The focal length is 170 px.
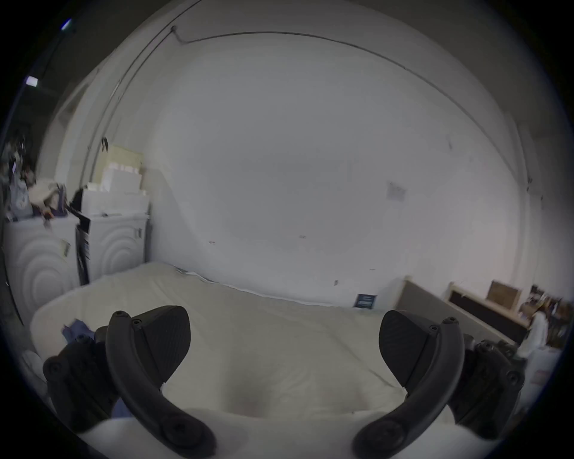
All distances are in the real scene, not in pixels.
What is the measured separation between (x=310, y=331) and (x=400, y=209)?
3.689 ft

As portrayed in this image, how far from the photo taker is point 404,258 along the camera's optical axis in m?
1.194

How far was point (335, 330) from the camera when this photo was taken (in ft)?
2.723

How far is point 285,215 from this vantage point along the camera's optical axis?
117.4cm

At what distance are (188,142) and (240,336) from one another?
4.708 ft

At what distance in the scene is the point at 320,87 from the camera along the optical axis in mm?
1102

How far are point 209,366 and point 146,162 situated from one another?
1.688m

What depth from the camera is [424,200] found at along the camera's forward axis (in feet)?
3.812

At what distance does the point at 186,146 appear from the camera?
1.136 m

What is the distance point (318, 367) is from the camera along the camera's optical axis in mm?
538

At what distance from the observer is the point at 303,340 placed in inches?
27.69

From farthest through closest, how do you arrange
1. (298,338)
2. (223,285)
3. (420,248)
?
(420,248), (223,285), (298,338)

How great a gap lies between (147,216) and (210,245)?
0.596m

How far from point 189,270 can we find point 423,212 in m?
2.030

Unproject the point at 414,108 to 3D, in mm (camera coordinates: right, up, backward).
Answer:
(1310, 1256, -1104)

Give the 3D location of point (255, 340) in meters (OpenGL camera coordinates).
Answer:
(-0.141, -0.488, -0.639)

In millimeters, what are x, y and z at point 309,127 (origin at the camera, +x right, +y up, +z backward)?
(168, 780, -1131)

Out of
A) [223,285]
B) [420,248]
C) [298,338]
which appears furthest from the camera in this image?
[420,248]

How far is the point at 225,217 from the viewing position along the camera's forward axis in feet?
3.849

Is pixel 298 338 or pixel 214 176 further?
pixel 214 176

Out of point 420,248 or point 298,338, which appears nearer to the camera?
point 298,338

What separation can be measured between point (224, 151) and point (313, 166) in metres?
0.679

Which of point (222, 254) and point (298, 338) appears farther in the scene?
point (222, 254)
